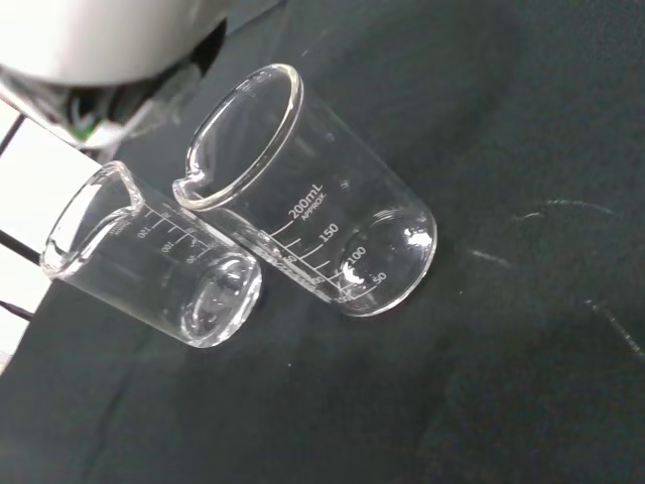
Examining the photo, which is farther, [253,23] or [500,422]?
[253,23]

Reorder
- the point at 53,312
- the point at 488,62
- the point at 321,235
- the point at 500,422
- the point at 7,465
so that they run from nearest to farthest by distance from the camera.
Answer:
the point at 500,422
the point at 321,235
the point at 488,62
the point at 7,465
the point at 53,312

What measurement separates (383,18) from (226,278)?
204mm

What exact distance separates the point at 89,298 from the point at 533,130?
0.382m

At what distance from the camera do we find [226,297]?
348 mm

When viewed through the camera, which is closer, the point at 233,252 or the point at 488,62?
the point at 488,62

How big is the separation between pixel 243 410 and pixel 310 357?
0.045 meters

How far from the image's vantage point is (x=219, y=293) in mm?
352

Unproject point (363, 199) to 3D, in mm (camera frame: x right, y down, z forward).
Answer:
(15, -17, 239)

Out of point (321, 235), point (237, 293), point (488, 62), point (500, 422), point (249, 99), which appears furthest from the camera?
point (237, 293)

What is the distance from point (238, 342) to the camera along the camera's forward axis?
0.330m

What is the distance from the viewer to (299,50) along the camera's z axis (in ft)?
1.569

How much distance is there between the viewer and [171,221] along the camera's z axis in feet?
1.117

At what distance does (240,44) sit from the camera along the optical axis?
22.82 inches

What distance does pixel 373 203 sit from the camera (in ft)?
0.796

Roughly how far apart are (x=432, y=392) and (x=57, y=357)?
0.359 m

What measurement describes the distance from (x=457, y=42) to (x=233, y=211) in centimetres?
18.6

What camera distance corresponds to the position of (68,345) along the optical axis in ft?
1.589

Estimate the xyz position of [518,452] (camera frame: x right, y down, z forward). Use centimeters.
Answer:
(6.1, 6.6, 19.5)

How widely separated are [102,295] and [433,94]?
20.3 centimetres

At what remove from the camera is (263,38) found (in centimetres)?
54.6

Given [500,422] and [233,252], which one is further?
[233,252]

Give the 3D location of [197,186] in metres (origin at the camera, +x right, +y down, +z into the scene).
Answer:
(-0.054, -0.024, 0.260)
